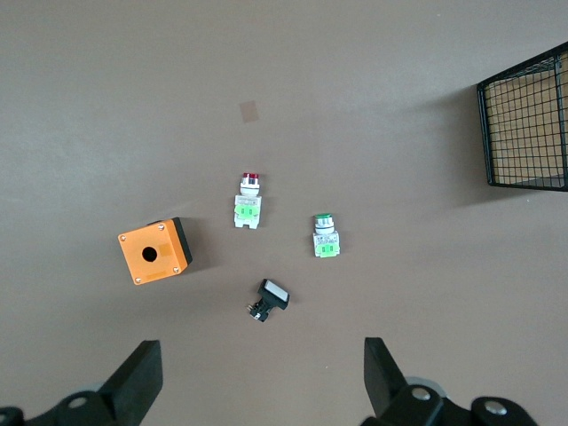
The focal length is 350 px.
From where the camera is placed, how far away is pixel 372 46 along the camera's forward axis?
1.654 feet

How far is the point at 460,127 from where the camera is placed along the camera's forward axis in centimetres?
52.1

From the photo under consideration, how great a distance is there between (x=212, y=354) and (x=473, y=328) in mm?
437

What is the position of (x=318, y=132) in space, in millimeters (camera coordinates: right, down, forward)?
(48, -128, 522)

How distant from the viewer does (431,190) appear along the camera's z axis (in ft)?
1.754

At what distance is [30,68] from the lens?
0.509m

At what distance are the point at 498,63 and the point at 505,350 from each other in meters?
0.460

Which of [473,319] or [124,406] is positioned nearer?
[124,406]

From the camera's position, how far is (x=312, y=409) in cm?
59.1

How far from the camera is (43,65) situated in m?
0.508

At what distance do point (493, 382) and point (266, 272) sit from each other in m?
0.430

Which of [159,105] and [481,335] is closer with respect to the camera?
[159,105]

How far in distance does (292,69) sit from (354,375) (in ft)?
1.656

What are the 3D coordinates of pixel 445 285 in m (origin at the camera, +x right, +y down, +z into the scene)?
(0.259, 0.111, 0.556)

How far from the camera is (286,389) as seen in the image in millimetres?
585

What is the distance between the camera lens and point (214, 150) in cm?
52.6

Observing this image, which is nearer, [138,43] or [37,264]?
[138,43]

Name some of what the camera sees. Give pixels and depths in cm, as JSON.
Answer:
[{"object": "red button", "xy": [248, 201], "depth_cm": 51.0}, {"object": "small black-and-white switch", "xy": [269, 299], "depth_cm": 53.0}, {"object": "green-capped button", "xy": [325, 236], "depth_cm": 51.8}, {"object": "orange box", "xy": [155, 251], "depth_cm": 49.3}]
